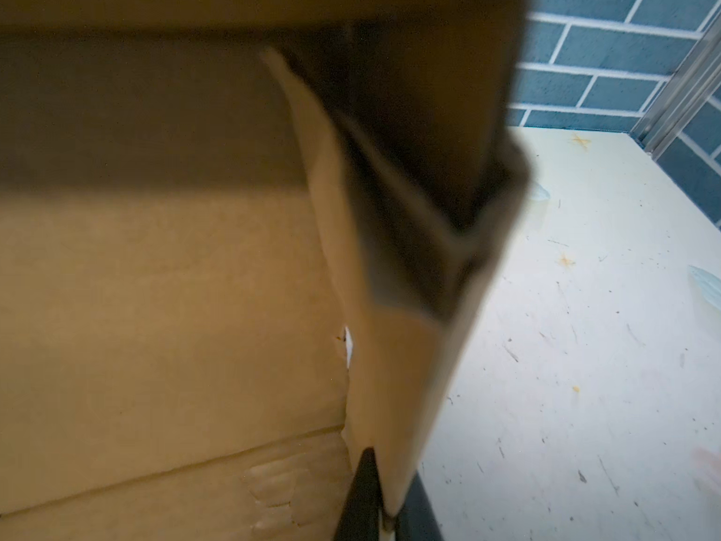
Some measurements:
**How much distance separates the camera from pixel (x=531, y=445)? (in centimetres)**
Estimated at 16.4 centimetres.

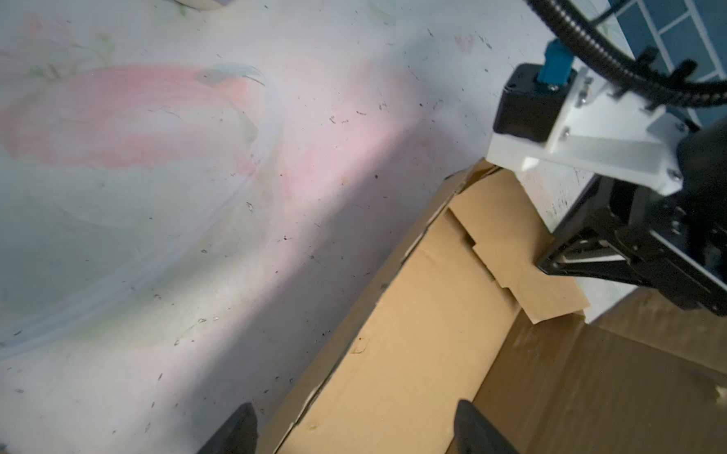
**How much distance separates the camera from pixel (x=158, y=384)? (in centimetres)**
Estimated at 17.8 centimetres.

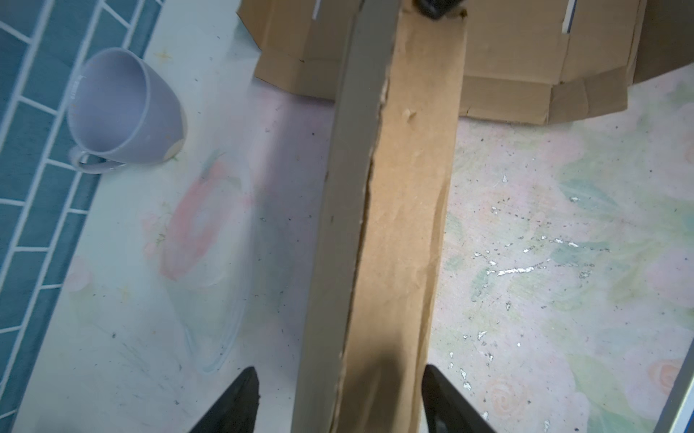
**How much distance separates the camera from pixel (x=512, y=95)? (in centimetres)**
Estimated at 24.9 centimetres.

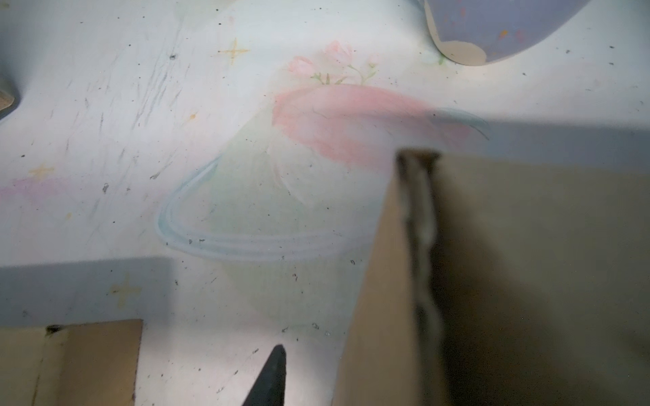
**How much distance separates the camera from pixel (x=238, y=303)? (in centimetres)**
Estimated at 16.3 centimetres.

